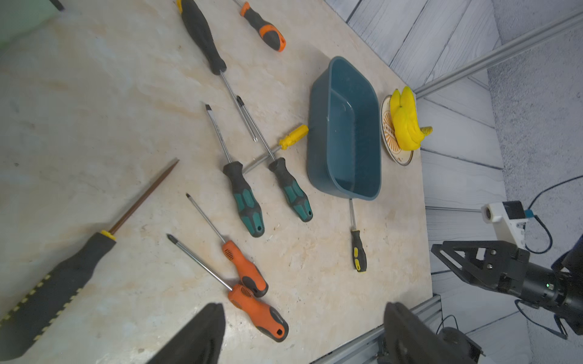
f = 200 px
### Please report the left/right offset of the brown shaft from the gripper.
Left 7.1 in

### Looking at the image, how far left or right of the fingertips is the small orange-handled screwdriver at (266, 317)?
Left 1.6 in

### Camera-to-small orange-handled screwdriver at (266, 317) range?
Approximately 10.4 in

### how far do the fingers have to go forward to get to the brown shaft
Approximately 4.0 in

